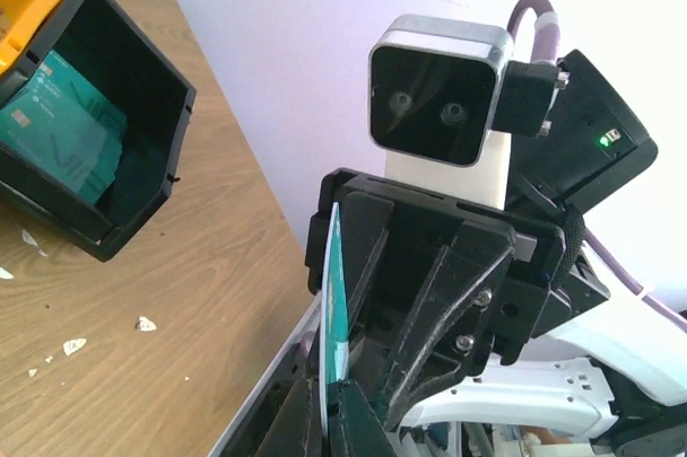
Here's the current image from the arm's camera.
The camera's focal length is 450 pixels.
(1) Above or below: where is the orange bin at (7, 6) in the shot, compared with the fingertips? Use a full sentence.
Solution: In the shot, the orange bin at (7, 6) is above the fingertips.
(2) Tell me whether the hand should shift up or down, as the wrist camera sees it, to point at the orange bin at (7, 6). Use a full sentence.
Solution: For the jaws to point directly at the orange bin, the camera frame direction is up.
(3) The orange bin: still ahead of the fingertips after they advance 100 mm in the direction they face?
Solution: yes
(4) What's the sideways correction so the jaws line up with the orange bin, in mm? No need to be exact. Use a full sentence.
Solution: In the left-right direction, the orange bin is displaced from the claw by 240 mm left.
